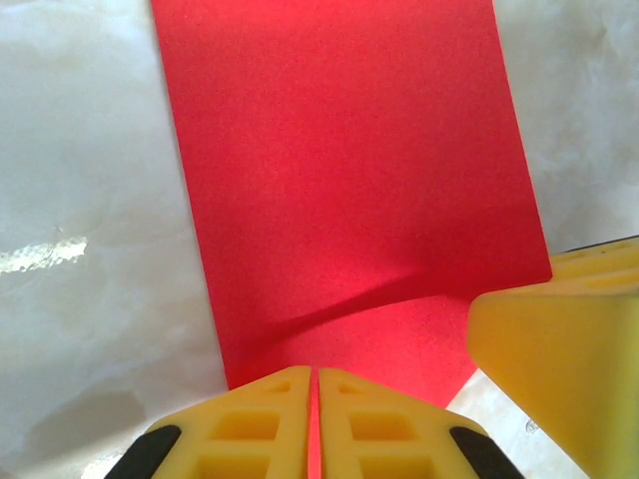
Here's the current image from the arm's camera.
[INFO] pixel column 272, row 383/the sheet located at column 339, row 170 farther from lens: the sheet located at column 339, row 170
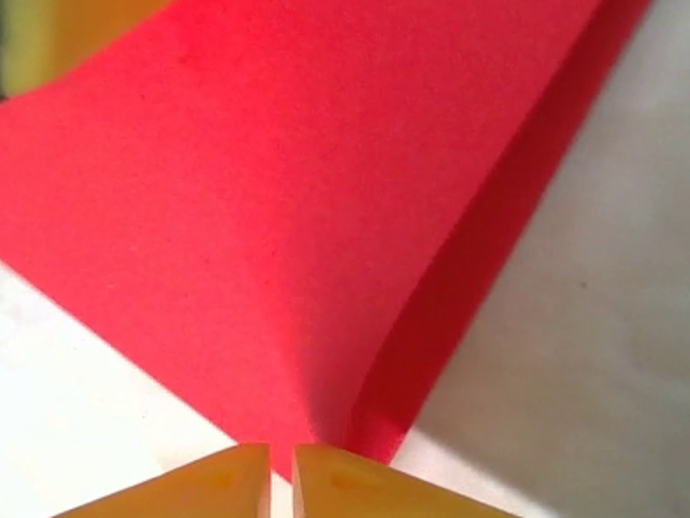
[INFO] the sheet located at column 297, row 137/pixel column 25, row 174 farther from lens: pixel column 25, row 174
